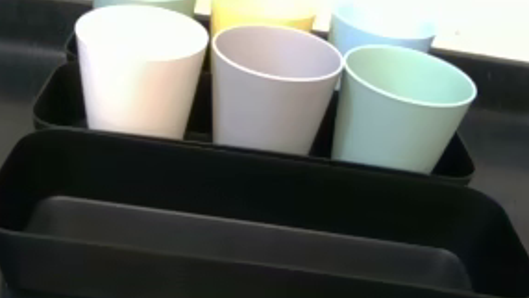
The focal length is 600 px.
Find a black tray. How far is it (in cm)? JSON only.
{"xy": [147, 221], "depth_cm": 33.9}
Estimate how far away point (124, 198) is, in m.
0.34
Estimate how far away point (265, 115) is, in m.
0.33
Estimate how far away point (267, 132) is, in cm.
33.9
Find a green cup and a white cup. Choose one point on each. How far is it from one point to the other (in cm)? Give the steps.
Green cup: pixel (417, 106), depth ≈ 31.6 cm
White cup: pixel (143, 30), depth ≈ 36.2 cm
Gap across the image ≈ 15.9 cm
Depth gap = 36.2 - 31.6 = 4.6 cm
Total distance = √(gap across the image² + depth gap²) = √(15.9² + 4.6²) = 16.6 cm
